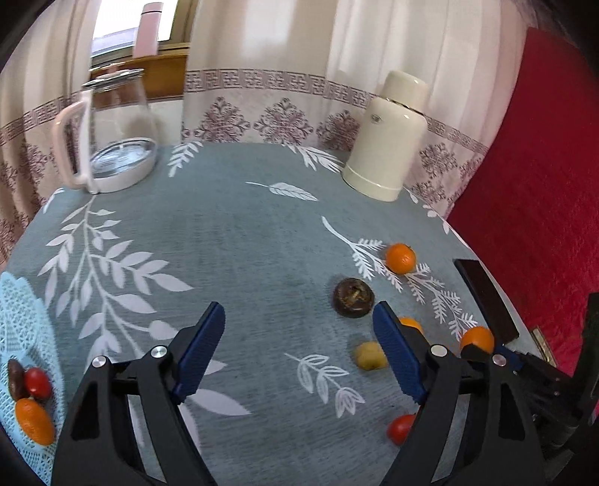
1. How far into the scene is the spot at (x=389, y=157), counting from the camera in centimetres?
36.1 centimetres
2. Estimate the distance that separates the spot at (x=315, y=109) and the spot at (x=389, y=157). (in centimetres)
24.7 centimetres
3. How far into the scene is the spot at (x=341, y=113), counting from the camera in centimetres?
55.1 centimetres
